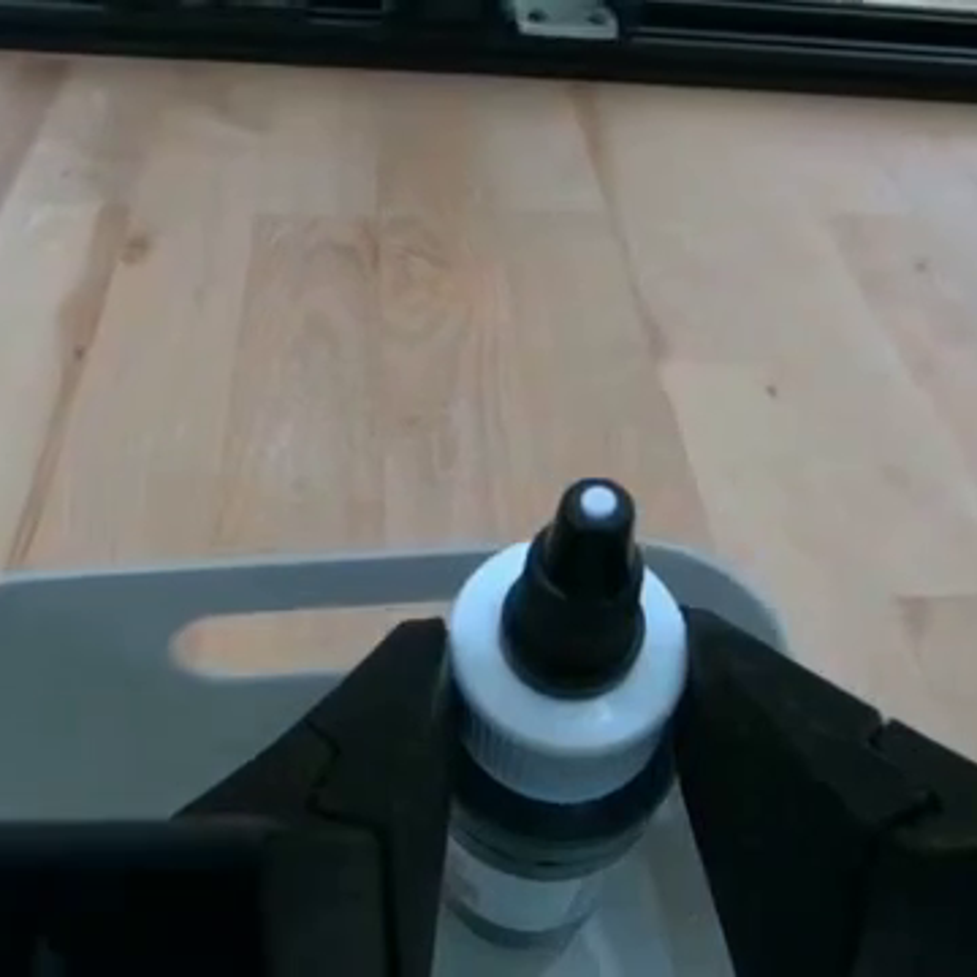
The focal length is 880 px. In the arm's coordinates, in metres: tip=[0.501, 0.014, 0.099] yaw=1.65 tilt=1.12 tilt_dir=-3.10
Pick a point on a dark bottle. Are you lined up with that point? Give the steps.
Dark bottle: pixel (560, 709)
Going straight down, the gripper lands at: (490, 920)
Offset right in the image ≈ -0.002 m
Offset up in the image ≈ -0.016 m (as if seen from straight overhead; perspective puts the point's pixel above the landing spot)
Image right, in the arm's axes = (cos(yaw), sin(yaw)) = (cos(1.65), sin(1.65)) = (-0.079, 0.997)
Image up, in the arm's axes = (-sin(yaw), cos(yaw)) = (-0.997, -0.079)
Move = offset right · image right + offset up · image up = -0.002 · (-0.079, 0.997) + (-0.016) · (-0.997, -0.079) = (0.016, -0.001) m
Goal = tip + move = (0.501, 0.014) + (0.016, -0.001) = (0.517, 0.013) m
Length of the move = √(0.016² + (-0.001)²) = 0.016 m
Lined up (within 0.02 m)? 0.016 < 0.02, so yes
